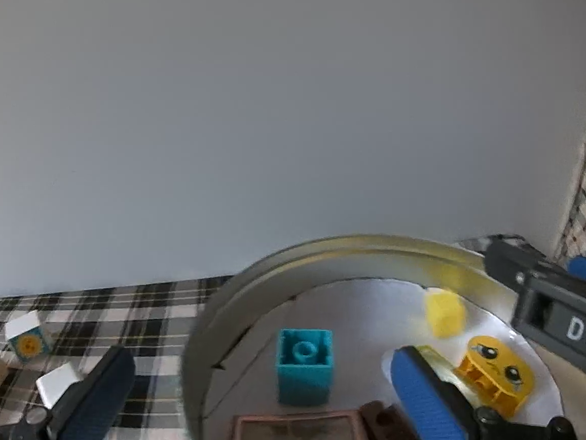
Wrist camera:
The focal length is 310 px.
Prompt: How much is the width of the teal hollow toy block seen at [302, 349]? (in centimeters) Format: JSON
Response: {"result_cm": 3.1}

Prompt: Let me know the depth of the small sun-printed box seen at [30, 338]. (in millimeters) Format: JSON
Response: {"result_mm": 211}

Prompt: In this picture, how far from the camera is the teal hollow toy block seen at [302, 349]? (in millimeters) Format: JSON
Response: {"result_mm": 176}

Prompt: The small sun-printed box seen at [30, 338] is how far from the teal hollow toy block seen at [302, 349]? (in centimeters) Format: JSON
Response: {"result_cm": 23.0}

